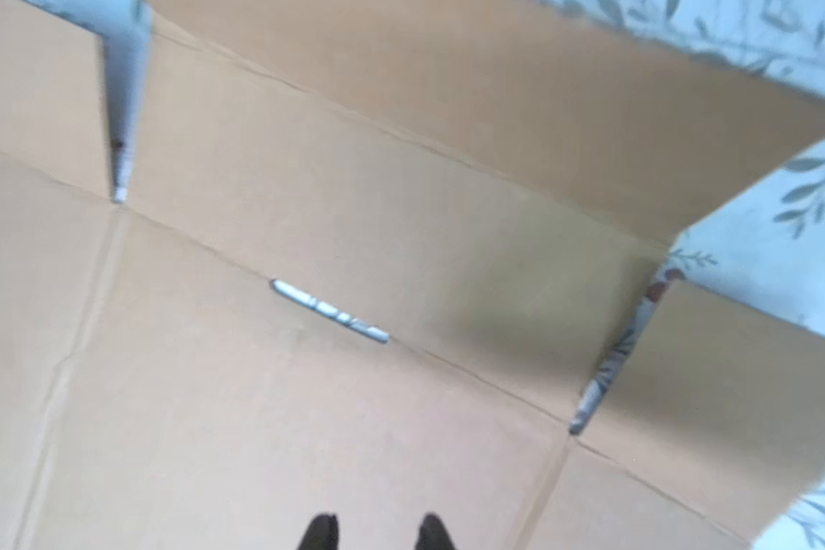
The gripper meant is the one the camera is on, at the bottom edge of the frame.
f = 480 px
Is the cardboard at [26, 389] positioned to the left or right of the gripper in this frame?
Answer:
left
